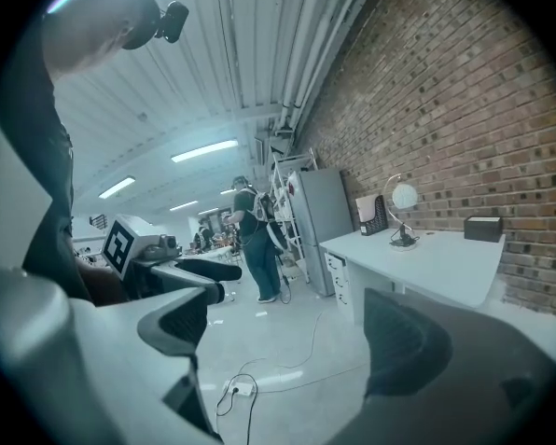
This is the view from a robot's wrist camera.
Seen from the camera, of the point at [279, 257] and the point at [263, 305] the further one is the point at [279, 257].
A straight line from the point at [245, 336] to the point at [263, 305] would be 0.5 metres long.
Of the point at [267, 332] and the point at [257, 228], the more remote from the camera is the point at [257, 228].
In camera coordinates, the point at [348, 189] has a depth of 1.5 metres.
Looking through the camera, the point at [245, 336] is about 1.2 metres away.
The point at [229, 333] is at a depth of 1.3 metres.
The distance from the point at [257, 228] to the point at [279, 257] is 1.8 metres.
